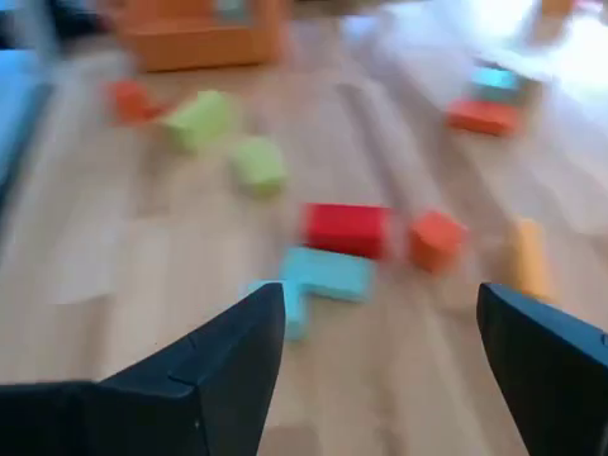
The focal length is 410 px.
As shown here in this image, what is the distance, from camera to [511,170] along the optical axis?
0.34 metres

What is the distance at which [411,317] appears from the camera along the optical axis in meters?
0.27

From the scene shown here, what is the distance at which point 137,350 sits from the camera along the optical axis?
0.28 meters

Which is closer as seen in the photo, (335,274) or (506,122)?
(335,274)

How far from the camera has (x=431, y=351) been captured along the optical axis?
0.834 feet

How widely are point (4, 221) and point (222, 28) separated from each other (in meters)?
0.28

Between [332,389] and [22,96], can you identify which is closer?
[332,389]

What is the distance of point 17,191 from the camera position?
1.293 feet

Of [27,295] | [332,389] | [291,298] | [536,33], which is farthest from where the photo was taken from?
[536,33]

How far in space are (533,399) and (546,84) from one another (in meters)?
0.43

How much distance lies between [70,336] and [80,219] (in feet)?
0.35

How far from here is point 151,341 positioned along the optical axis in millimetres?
285

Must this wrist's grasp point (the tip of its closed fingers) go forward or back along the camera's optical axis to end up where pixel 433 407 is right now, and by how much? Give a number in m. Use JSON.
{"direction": "forward", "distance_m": 0.127}

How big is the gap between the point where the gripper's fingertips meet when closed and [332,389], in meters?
0.16

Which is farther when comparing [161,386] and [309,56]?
[309,56]

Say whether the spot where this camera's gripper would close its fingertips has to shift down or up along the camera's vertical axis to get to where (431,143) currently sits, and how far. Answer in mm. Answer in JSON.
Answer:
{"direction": "up", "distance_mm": 96}

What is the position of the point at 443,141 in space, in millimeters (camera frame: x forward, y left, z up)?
(371, -130, 81)

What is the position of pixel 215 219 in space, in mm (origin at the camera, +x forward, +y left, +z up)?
(345, 71, 7)

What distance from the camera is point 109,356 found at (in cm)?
28.3

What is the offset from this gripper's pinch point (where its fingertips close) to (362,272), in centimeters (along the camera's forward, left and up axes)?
(17.2, -1.9, -1.2)

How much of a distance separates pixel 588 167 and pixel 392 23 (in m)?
0.31

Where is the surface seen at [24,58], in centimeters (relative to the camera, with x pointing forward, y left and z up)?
(52.1, 32.9, 20.0)

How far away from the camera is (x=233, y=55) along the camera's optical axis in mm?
475

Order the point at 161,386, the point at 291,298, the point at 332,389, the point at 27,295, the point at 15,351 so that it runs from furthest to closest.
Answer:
the point at 27,295 → the point at 15,351 → the point at 291,298 → the point at 332,389 → the point at 161,386

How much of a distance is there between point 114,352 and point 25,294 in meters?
0.09

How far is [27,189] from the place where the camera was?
15.51 inches

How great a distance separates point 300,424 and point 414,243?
0.14 metres
